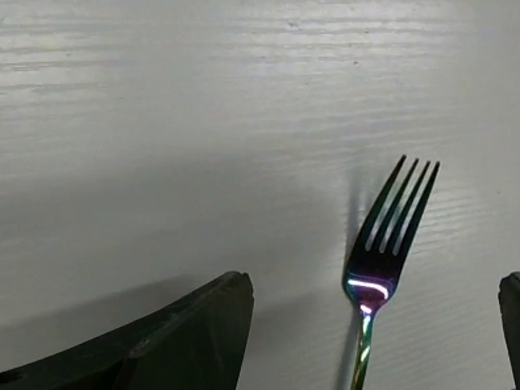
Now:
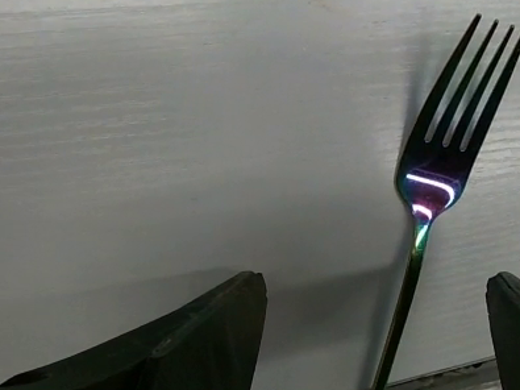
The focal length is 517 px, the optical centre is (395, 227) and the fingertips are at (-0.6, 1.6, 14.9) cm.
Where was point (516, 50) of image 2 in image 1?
[432, 177]
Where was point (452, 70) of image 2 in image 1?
[385, 195]
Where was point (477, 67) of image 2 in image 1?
[404, 192]
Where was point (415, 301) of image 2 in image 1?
[366, 382]
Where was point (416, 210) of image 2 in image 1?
[361, 306]
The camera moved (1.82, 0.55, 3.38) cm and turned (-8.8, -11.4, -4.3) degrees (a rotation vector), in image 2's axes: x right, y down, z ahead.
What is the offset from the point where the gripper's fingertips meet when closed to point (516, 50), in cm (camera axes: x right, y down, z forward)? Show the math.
Same point in image 1: (432, 177)
Lens distortion: small
Without the rotation = (432, 177) rotated by (8.8, 11.4, 4.3) degrees = (548, 99)
Shift in y = 99 - 50 = 49 px
Pixels from centre = 99 - 227 = -128 px
Depth = (focal length * move down - pixels from centre * move ahead) / shift = (517 * 0.55 - (-128) * 3.38) / 49 = (284.35 - (-432.64)) / 49 = 716.99 / 49 = 14.6 cm
Right of the camera = (x - centre x) * depth / focal length = (516 - 395) * 14.6 / 517 = 3.4 cm
Down from the camera = (y - centre y) * depth / focal length = (50 - 227) * 14.6 / 517 = -5.0 cm
From the fingertips = (right, down, depth) - fingertips = (3.4, -5.0, 14.6) - (-0.6, 1.6, 14.9) = (4.0, -6.6, -0.3) cm
Between the fingers? no
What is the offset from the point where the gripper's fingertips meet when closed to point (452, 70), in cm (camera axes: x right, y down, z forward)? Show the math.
Same point in image 1: (385, 195)
Lens distortion: small
Without the rotation = (385, 195) rotated by (8.8, 11.4, 4.3) degrees = (496, 116)
Shift in y = 116 - 70 = 46 px
Pixels from centre = 116 - 227 = -111 px
Depth = (focal length * move down - pixels from centre * move ahead) / shift = (517 * 0.55 - (-111) * 3.38) / 46 = (284.35 - (-375.18)) / 46 = 659.53 / 46 = 14.3 cm
Right of the camera = (x - centre x) * depth / focal length = (452 - 395) * 14.3 / 517 = 1.6 cm
Down from the camera = (y - centre y) * depth / focal length = (70 - 227) * 14.3 / 517 = -4.3 cm
From the fingertips = (right, down, depth) - fingertips = (1.6, -4.3, 14.3) - (-0.6, 1.6, 14.9) = (2.2, -5.9, -0.6) cm
Between the fingers? no
